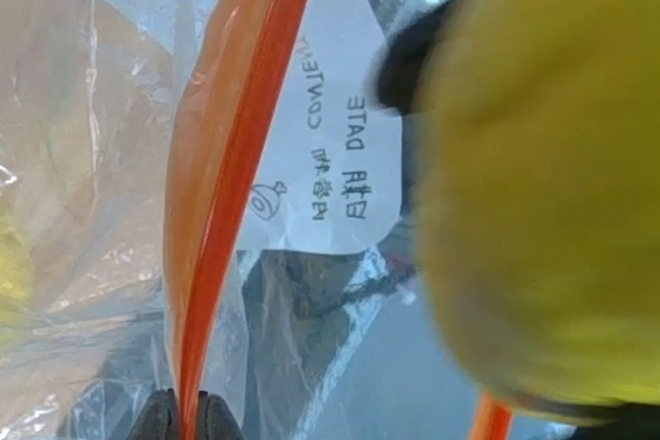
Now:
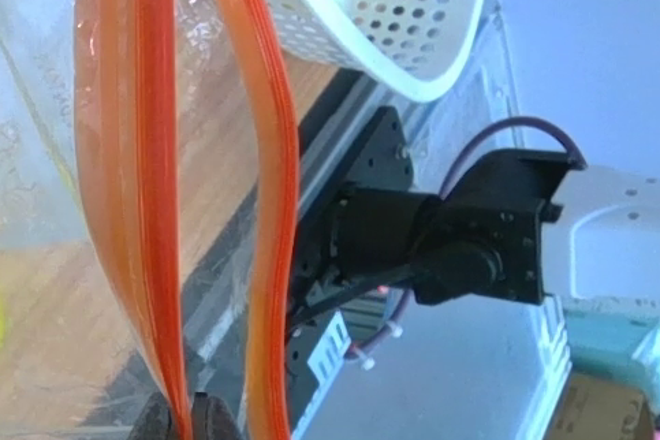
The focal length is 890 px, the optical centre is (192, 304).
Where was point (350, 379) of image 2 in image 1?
[390, 316]
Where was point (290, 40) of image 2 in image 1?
out of view
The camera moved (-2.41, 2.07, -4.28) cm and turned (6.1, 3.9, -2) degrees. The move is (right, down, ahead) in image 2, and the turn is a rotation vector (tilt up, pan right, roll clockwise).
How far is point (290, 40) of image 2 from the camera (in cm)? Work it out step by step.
Match in image 1: out of view, so can't triangulate
Depth by eye ≈ 47.8 cm
